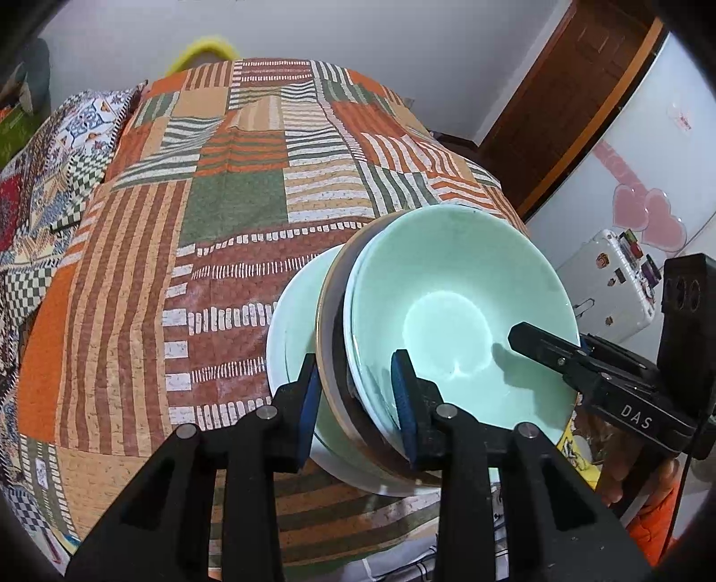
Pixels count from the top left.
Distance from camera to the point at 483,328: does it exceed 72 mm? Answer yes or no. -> Yes.
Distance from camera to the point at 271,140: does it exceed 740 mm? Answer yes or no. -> No.
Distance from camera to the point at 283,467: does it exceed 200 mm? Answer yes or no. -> No.
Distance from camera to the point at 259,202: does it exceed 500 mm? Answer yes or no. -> No.
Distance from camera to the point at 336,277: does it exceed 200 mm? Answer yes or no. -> No.
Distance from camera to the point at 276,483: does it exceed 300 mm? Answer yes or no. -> No.
